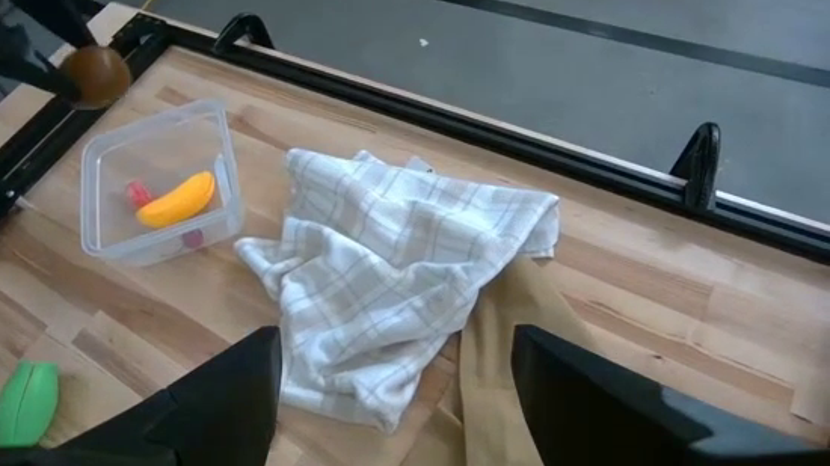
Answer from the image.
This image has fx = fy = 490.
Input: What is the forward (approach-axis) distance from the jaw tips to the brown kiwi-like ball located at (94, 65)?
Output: about 362 mm
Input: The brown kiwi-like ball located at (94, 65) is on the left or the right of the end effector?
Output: left
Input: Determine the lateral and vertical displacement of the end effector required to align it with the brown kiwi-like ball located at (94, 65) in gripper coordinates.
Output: left: 242 mm and up: 67 mm
